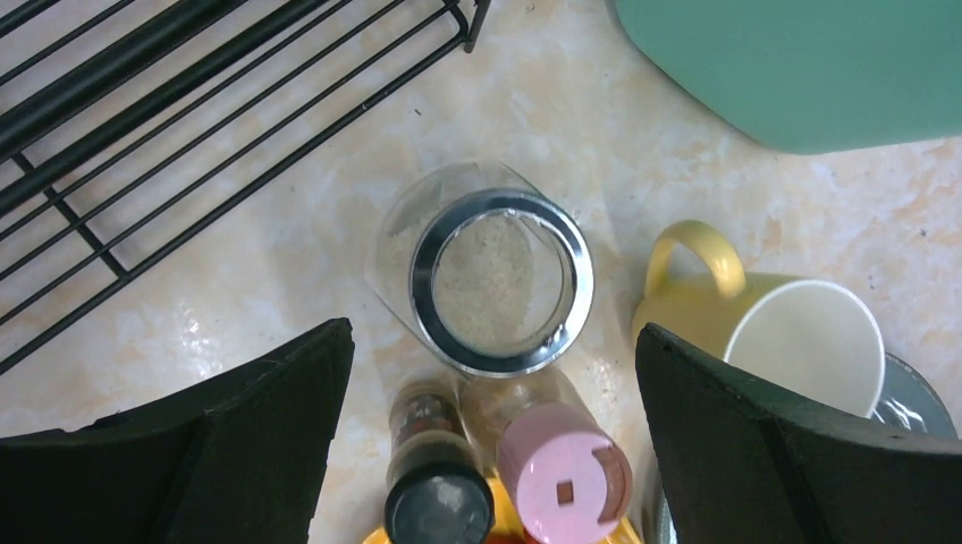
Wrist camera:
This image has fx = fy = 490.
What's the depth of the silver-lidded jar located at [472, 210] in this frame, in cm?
about 17.2 cm
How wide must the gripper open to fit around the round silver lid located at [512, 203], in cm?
about 6.7 cm
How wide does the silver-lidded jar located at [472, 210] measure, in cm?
about 6.8 cm
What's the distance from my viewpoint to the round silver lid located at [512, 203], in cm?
about 17.4 cm
